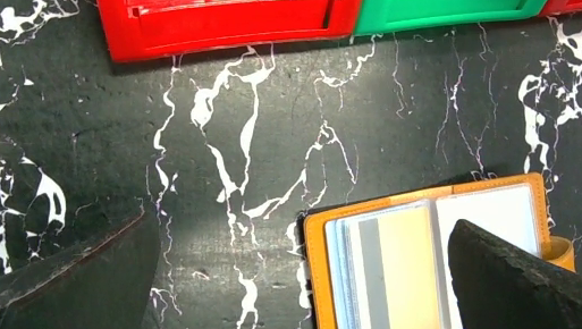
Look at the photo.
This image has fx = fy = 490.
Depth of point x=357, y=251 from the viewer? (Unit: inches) Looks like 11.1 inches.
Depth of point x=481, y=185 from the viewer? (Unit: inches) Looks like 11.8 inches.
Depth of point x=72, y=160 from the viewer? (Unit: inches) Looks like 9.9 inches.
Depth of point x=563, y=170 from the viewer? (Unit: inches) Looks like 13.2 inches.
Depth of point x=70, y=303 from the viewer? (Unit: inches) Looks like 3.8 inches.
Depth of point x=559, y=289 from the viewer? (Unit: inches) Looks like 3.5 inches.
